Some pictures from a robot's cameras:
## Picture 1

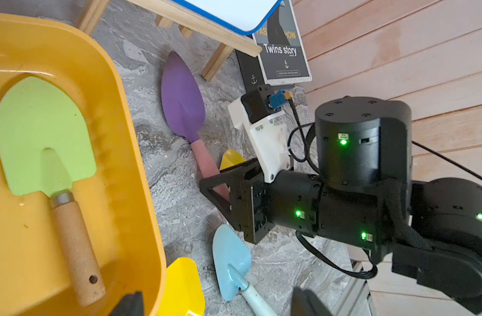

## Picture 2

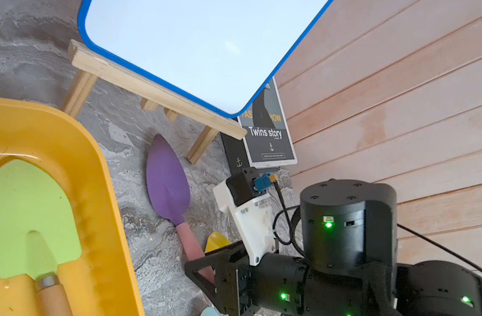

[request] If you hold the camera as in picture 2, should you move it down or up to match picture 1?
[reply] down
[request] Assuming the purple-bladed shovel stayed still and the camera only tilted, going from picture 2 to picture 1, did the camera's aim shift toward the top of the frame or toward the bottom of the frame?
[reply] toward the bottom of the frame
